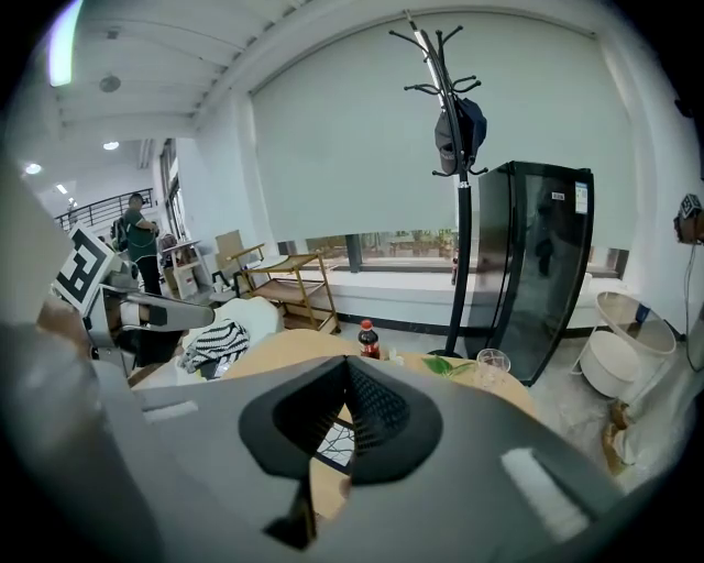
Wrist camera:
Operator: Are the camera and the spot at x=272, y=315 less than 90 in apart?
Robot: Yes
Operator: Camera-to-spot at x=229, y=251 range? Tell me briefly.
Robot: Looks like 69.1 in.
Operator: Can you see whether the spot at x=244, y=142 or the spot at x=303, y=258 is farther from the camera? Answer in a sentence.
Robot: The more distant is the spot at x=244, y=142.
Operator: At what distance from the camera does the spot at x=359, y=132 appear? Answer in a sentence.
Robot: The spot at x=359, y=132 sits about 36.8 in away.
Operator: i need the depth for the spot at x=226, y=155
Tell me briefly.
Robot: 49.9 in, roughly.
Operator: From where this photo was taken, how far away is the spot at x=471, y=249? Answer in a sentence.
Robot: The spot at x=471, y=249 sits about 39.6 in away.
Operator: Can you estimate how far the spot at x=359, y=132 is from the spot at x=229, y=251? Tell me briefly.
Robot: Around 73.1 in.
